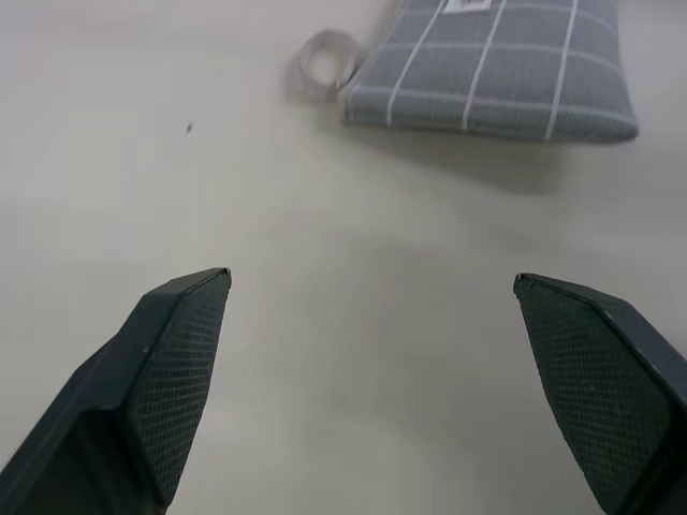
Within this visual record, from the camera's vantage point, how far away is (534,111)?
0.183 metres

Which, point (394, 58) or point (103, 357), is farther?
point (394, 58)

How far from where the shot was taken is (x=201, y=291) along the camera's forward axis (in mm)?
81

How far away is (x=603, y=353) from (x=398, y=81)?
0.176 m

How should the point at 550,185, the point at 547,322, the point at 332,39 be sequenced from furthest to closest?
the point at 332,39, the point at 550,185, the point at 547,322

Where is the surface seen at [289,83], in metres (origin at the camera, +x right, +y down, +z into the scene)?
(-0.031, -0.103, 0.246)

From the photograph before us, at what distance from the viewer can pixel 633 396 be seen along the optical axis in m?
0.062

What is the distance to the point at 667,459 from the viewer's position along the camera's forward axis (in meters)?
0.059

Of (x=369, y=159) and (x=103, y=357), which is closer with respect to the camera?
(x=103, y=357)

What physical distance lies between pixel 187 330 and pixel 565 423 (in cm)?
7.2

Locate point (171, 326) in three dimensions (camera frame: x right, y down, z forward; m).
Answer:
(-0.027, 0.011, 0.068)

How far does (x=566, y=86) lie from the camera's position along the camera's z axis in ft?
0.612

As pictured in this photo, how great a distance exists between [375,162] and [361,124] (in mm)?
28

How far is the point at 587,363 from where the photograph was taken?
73 millimetres

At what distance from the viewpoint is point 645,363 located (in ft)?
0.201

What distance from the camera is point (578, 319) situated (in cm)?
7.7

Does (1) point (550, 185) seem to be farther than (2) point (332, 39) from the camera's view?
No

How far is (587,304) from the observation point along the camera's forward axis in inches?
2.93

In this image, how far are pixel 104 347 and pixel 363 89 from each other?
185 mm

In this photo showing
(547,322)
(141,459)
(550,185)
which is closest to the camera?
(141,459)

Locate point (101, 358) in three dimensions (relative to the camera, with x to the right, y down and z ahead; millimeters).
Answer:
(-35, 14, 61)
